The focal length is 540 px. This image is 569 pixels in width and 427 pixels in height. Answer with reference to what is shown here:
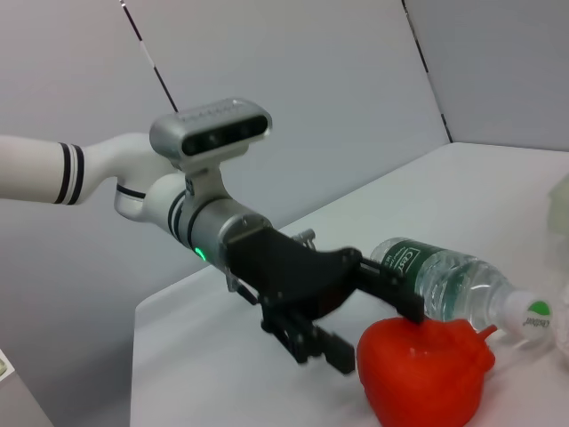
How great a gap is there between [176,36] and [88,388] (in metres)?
0.561

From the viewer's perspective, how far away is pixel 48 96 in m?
0.757

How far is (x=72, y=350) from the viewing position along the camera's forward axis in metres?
0.842

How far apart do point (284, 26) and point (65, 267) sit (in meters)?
0.491

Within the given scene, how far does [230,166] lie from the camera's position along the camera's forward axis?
85.0 cm

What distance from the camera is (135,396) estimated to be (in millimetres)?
563

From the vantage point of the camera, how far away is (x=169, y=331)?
68.2cm

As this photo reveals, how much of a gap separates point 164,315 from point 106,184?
8.53 inches

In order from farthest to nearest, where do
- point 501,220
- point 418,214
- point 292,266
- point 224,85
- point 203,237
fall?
point 224,85 > point 418,214 > point 501,220 > point 203,237 > point 292,266

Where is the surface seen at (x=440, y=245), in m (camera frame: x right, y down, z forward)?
(0.164, 0.033, 0.591)

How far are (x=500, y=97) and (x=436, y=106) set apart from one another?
17.3 cm

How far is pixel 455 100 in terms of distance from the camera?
2.833 feet

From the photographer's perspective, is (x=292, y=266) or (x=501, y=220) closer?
(x=292, y=266)

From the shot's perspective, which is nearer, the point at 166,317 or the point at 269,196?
the point at 166,317

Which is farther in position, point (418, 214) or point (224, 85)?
point (224, 85)

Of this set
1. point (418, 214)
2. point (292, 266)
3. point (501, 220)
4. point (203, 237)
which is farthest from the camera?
point (418, 214)

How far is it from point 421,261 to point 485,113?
44.7 centimetres

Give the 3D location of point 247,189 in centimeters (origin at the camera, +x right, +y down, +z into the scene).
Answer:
(-6.9, -4.1, 86.3)

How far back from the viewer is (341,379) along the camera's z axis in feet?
1.451

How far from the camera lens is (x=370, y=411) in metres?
0.392

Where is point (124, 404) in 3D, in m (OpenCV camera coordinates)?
(-0.269, 0.308, 0.883)

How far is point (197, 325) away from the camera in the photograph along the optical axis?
663mm

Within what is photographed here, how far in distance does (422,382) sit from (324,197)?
1.938 ft
